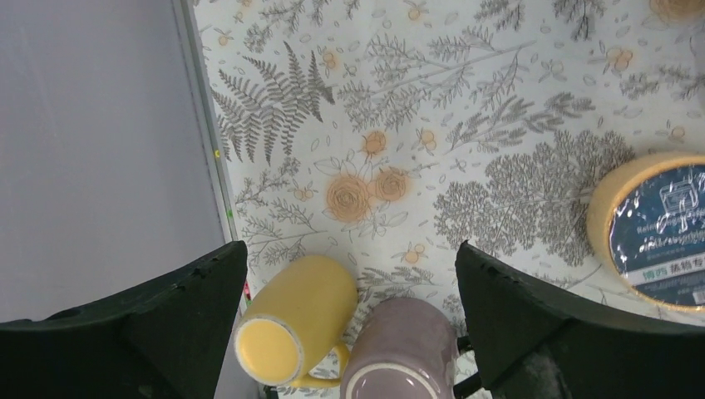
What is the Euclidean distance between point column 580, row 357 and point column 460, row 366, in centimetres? 29.5
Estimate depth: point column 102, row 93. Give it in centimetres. 30.0
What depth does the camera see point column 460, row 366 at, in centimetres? 32.8
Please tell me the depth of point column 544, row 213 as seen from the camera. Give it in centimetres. 28.5
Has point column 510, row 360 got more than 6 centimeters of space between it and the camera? Yes.
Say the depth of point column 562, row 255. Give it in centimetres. 28.7
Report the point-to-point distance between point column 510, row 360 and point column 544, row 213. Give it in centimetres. 22.2
